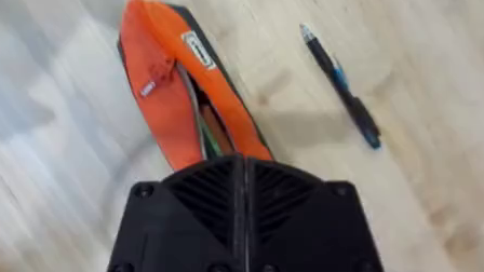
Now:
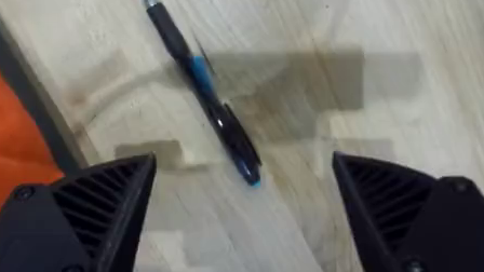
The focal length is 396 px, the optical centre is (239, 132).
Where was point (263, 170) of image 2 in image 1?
[381, 139]
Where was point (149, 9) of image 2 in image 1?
[308, 42]
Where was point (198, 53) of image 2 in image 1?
[337, 66]
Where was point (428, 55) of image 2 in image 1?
[478, 59]
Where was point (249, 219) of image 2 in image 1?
[373, 174]
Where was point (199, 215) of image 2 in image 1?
[341, 173]
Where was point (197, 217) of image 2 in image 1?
[340, 174]
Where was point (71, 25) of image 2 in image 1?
[259, 54]
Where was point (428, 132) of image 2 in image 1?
[483, 108]
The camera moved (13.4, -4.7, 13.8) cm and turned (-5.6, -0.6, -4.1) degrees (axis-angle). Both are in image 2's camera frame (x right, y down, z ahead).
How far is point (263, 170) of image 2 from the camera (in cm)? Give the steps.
Match in image 1: (381, 139)
Lens distortion: small
Corrected for the turn = (381, 139) rotated by (5.6, 0.6, 4.1) degrees = (386, 111)
Disparity in x = 386 - 263 = 123 px
Pixels from centre = 386 - 239 = 147 px
Depth = (focal length * move right - pixels from centre * move ahead) / disparity = (396 * 13.4 - 147 * 13.8) / 123 = (5306.4 - 2028.6) / 123 = 3277.8 / 123 = 26.6 cm
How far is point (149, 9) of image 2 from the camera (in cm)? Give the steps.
Match in image 1: (308, 42)
Lens distortion: small
Corrected for the turn = (308, 42) rotated by (5.6, 0.6, 4.1) degrees = (322, 6)
Disparity in x = 322 - 149 = 173 px
Pixels from centre = 322 - 239 = 83 px
Depth = (focal length * move right - pixels from centre * move ahead) / disparity = (396 * 13.4 - 83 * 13.8) / 173 = (5306.4 - 1145.4) / 173 = 4161 / 173 = 24.1 cm
